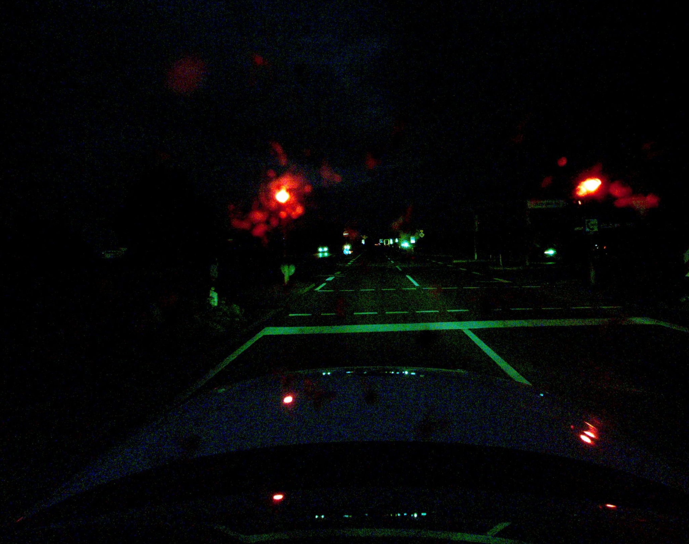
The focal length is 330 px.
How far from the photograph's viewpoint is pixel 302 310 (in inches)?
309

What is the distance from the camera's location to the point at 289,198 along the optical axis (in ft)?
40.1

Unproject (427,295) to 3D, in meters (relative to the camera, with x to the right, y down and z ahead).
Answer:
(2.40, 0.68, 9.40)

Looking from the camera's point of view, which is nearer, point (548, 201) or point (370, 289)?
point (370, 289)

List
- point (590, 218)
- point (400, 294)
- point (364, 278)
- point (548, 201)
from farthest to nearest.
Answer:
point (548, 201) → point (364, 278) → point (590, 218) → point (400, 294)

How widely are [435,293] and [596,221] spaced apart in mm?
6270

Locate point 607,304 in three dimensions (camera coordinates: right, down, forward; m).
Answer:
(6.29, 0.77, 7.53)

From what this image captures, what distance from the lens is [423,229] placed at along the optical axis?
151 ft

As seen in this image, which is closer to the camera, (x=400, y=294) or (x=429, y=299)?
(x=429, y=299)

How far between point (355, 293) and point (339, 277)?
5.32m

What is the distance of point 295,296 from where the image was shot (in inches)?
394

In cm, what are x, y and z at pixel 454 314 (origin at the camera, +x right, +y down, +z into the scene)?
(234, 89, 694)

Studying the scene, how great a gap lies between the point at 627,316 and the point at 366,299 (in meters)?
5.82

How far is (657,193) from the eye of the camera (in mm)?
10368

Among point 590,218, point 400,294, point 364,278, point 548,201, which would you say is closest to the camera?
point 400,294

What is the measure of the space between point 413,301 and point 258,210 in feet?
104

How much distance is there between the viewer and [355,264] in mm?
25454

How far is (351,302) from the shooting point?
868cm

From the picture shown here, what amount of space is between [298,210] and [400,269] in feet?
31.6

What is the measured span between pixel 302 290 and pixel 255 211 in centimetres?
2834

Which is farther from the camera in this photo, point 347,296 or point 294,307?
point 347,296

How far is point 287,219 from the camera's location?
1181 cm

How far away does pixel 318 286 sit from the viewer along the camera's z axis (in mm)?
12217
